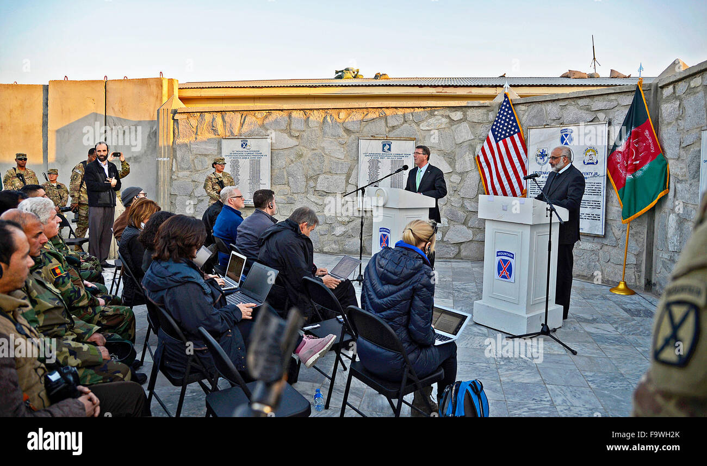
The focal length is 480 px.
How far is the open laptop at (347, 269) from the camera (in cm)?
448.4
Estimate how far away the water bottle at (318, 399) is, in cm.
329.3
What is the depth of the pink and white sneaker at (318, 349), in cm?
318.2
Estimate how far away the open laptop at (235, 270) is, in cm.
424.2
